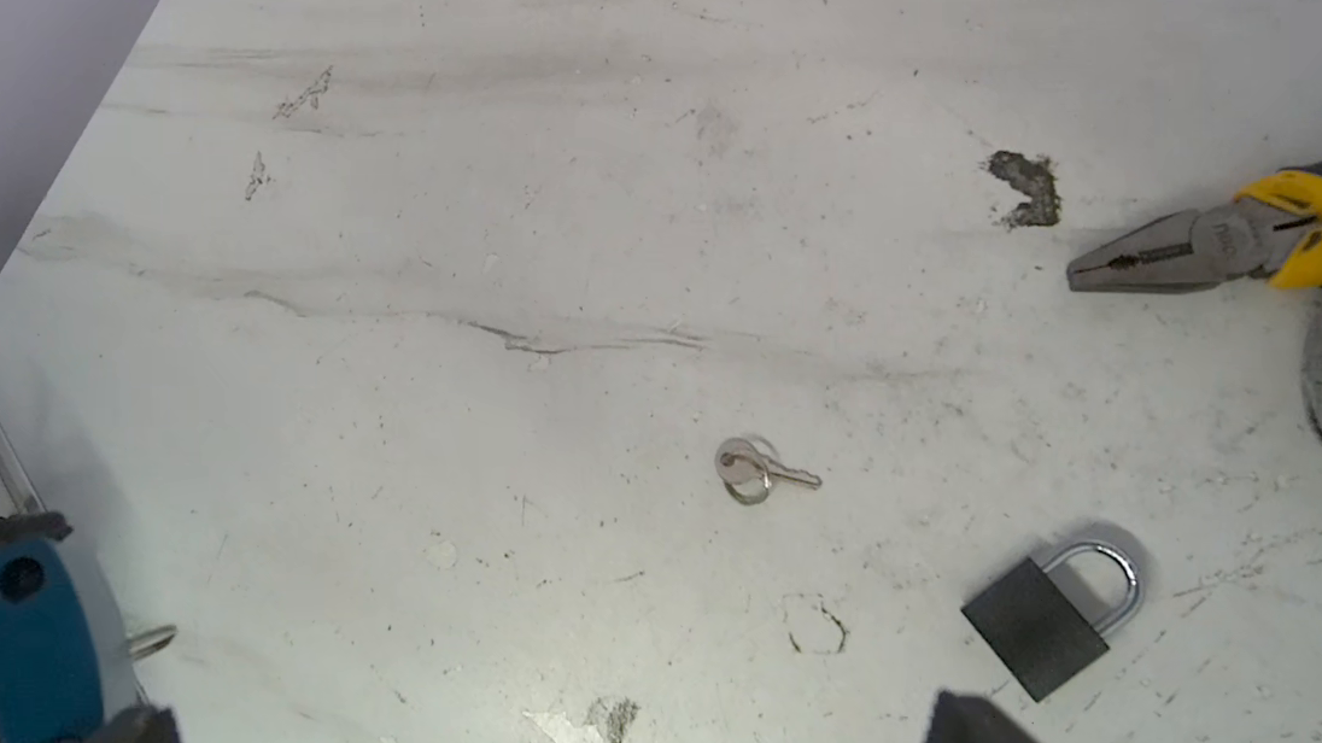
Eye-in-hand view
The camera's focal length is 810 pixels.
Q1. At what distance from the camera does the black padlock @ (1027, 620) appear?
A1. 26.0cm.

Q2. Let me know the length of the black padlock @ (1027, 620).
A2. 5.2cm.

